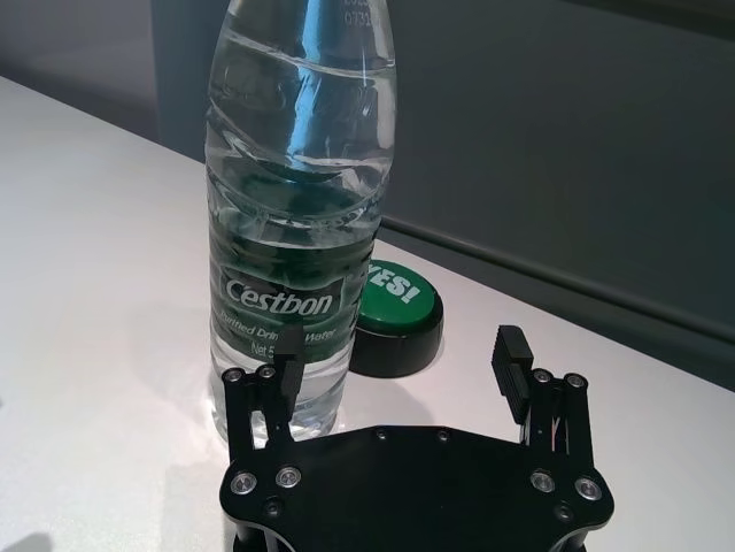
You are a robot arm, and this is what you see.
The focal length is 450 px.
I'm wondering how far pixel (264, 340) is from pixel (663, 31). [inches] Tell me briefly.
Approximately 20.5 inches.

Pixel (264, 340) — depth? [inches] Tell me briefly.
About 6.3 inches.

Next, the distance between pixel (295, 360) and pixel (201, 523). [inches] Tell me briefly.
roughly 3.4 inches

